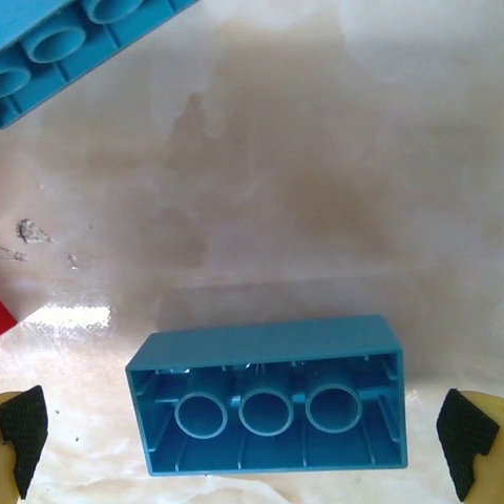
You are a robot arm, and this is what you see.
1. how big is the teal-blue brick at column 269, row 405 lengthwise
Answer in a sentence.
The estimate for the length of the teal-blue brick at column 269, row 405 is 6.3 centimeters.
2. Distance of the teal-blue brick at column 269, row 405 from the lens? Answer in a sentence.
In this image, the depth of the teal-blue brick at column 269, row 405 is roughly 10.4 centimeters.
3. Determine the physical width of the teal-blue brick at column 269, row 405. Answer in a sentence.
To fit around the teal-blue brick at column 269, row 405, the fingers should spread 3.6 centimeters.
